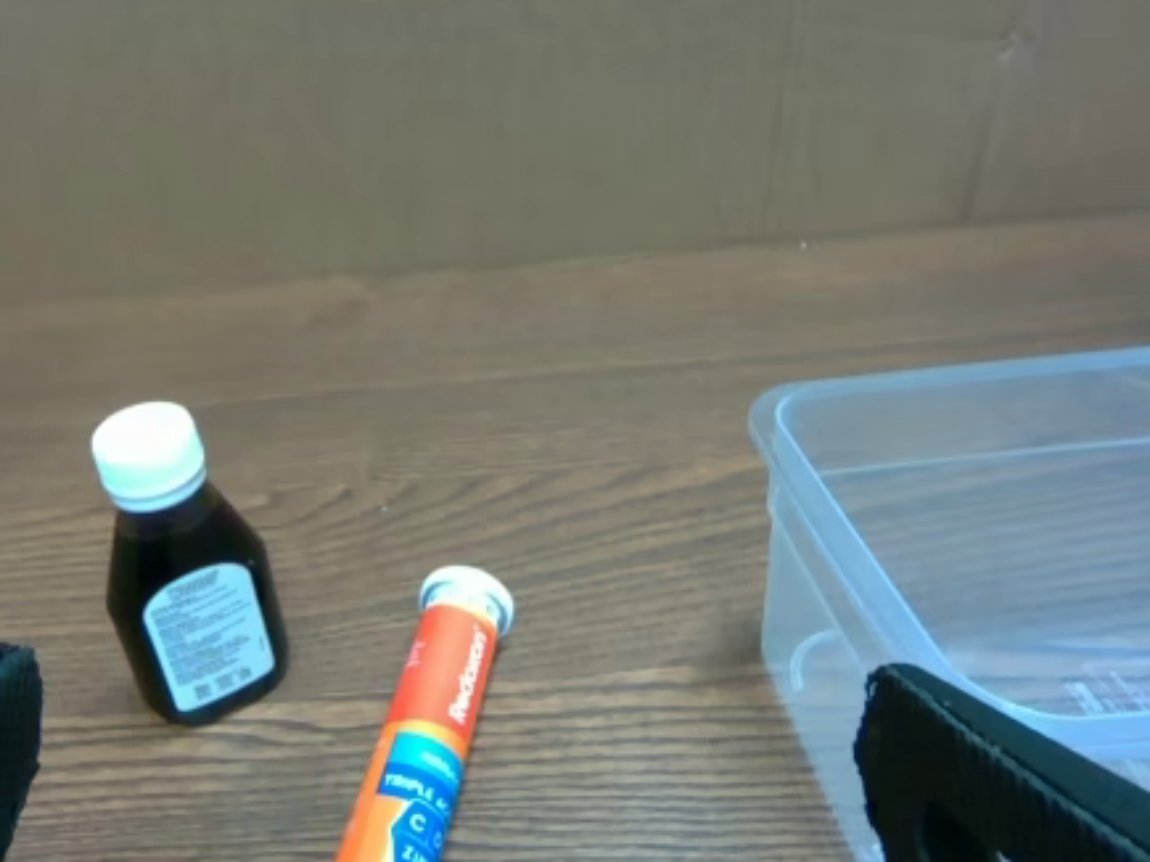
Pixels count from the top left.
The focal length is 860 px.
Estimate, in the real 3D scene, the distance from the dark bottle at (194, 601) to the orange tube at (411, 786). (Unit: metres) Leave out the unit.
0.088
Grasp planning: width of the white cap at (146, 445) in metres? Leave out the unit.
0.029
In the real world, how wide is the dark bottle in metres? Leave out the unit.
0.048
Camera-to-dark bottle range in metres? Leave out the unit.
0.269
